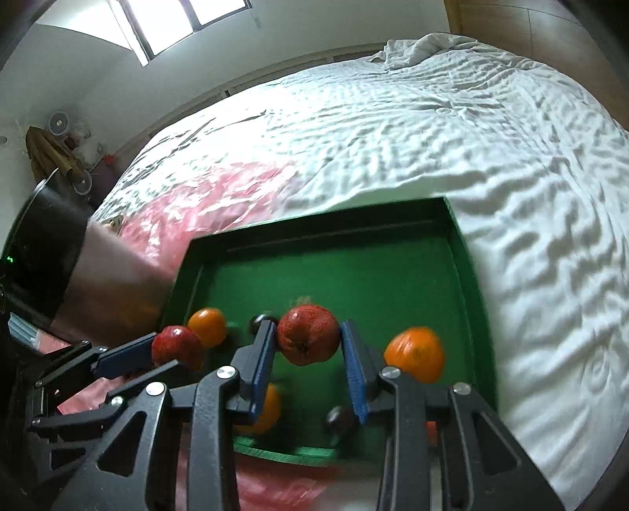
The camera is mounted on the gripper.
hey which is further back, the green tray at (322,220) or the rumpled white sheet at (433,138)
rumpled white sheet

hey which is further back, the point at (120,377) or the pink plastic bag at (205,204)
pink plastic bag at (205,204)

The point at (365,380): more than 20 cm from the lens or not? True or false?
false

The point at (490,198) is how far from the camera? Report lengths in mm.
208

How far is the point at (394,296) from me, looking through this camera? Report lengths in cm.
20.0

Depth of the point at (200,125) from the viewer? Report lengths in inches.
32.4

